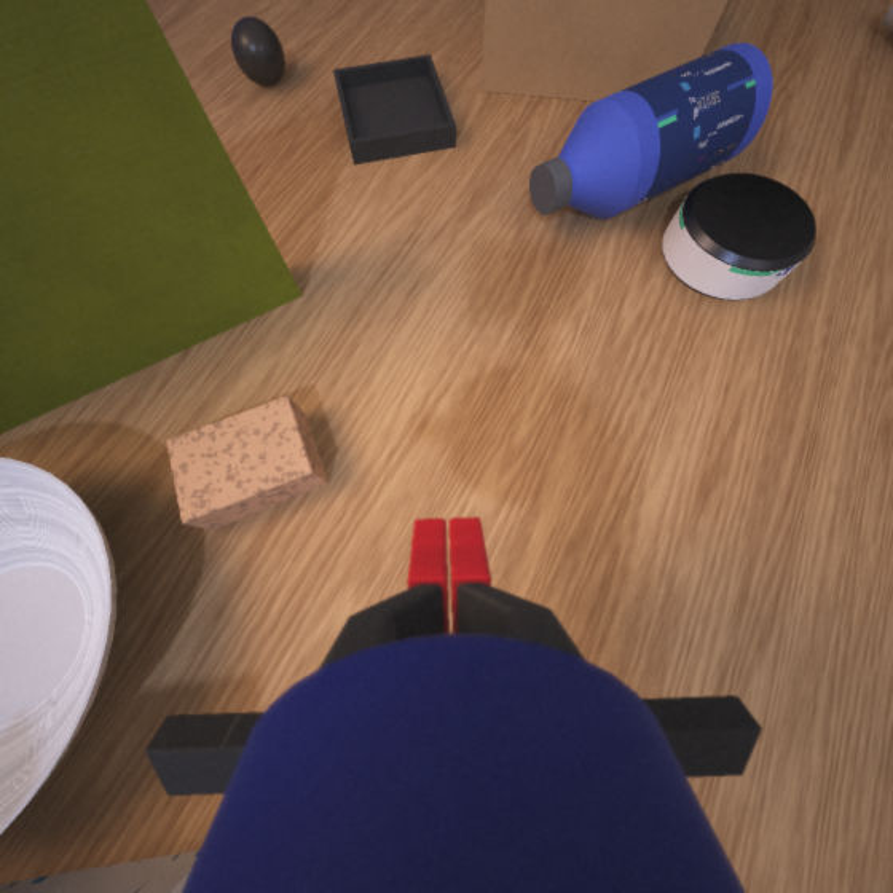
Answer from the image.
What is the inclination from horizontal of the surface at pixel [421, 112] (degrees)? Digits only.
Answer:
0
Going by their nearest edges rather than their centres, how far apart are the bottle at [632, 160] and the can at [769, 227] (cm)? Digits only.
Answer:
1.2
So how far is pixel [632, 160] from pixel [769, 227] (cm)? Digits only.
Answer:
9.9
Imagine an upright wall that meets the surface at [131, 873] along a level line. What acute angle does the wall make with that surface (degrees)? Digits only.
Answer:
0
